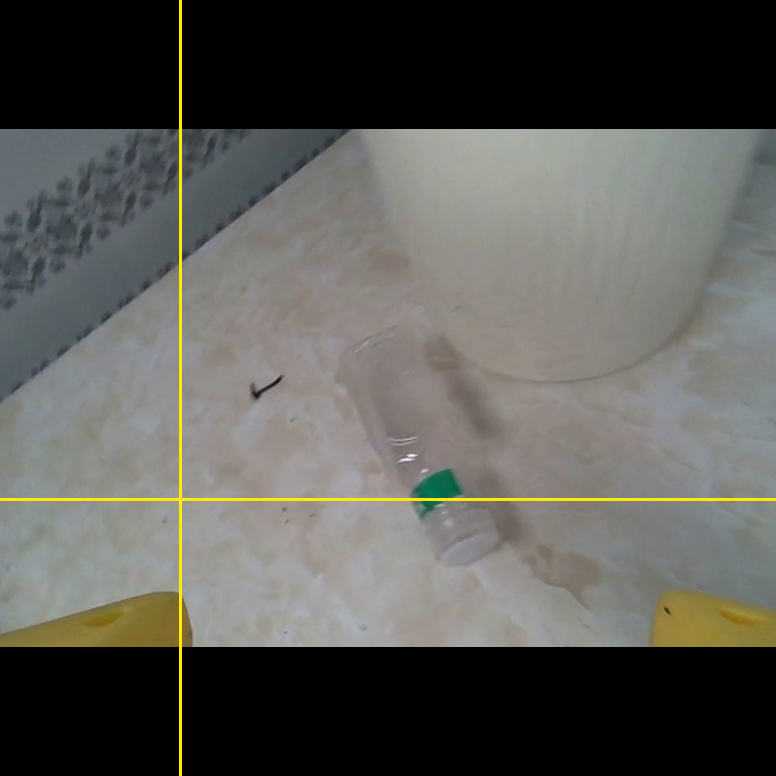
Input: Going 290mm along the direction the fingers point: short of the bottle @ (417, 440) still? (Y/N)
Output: N
